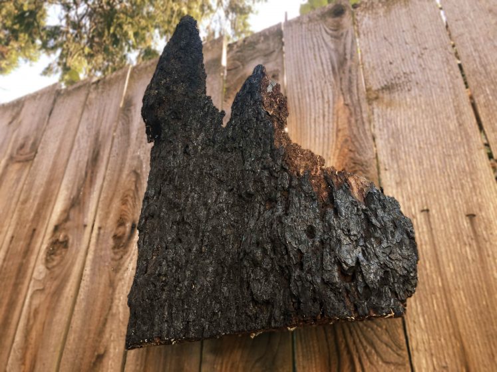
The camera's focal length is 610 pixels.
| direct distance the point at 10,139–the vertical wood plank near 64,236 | 0.49 metres |
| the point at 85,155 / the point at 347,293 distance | 0.91 metres |
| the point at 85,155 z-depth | 1.62 metres |
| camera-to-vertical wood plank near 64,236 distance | 1.50 metres |
